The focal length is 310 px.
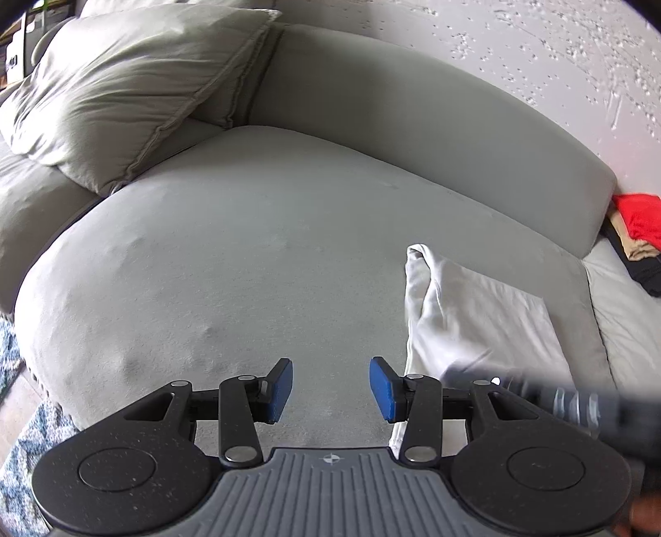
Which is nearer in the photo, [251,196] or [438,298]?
[438,298]

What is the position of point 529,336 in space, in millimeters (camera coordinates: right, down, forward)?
(223, 51, 303)

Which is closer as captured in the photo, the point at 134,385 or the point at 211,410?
the point at 211,410

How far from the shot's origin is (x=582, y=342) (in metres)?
0.332

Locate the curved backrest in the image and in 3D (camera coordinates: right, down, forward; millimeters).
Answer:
[413,124], at (154, -329, 530)

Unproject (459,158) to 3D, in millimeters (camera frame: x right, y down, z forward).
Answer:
(245, -264, 538)

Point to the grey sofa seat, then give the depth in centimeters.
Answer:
(248, 256), 28.4 centimeters

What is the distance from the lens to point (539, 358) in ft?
0.913

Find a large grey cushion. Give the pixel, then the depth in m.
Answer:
(124,91), 0.305 m

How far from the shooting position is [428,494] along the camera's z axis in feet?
0.156

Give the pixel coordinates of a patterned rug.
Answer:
(17,455)

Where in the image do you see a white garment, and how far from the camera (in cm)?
[475, 318], 28.9 cm

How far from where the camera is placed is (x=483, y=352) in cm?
25.2

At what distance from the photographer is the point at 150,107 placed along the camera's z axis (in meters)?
0.339

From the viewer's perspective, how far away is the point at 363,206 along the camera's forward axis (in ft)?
1.316

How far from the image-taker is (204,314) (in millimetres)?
230

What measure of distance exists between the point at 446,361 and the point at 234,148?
443mm

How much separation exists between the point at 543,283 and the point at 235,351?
444mm

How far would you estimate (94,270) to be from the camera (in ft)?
0.735

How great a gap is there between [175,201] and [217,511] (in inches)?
13.84

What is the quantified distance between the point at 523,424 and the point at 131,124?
51.4 centimetres

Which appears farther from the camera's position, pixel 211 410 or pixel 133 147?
pixel 133 147
